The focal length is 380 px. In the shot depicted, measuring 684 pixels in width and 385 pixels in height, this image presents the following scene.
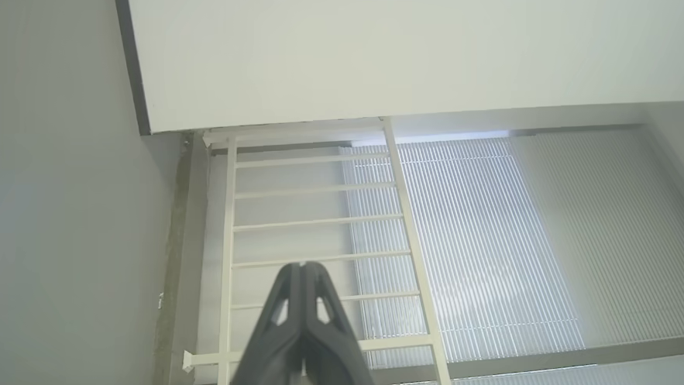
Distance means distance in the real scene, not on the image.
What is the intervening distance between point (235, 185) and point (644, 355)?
1535mm

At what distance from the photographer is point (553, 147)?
1661 mm

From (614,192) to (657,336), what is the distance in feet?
1.823

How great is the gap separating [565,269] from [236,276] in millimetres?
1172

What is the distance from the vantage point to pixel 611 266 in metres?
1.399

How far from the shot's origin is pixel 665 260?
4.659 ft

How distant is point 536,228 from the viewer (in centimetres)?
146.8

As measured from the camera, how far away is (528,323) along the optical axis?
4.208ft

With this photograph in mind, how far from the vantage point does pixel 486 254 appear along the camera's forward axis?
140.4 cm

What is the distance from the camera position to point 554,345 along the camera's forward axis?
125.0 cm

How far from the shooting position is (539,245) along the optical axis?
4.688ft

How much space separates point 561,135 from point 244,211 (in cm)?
139.0

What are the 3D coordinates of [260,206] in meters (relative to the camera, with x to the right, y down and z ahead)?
(-0.315, 0.056, 1.442)

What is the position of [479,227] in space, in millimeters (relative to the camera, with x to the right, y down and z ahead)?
(515, 134, 1460)

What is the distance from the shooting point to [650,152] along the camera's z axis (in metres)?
1.669

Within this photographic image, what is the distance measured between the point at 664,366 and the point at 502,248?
60.7 cm

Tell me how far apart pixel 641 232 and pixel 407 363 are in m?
1.053

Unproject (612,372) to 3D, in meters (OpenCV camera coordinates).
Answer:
(0.859, 0.572, 1.211)
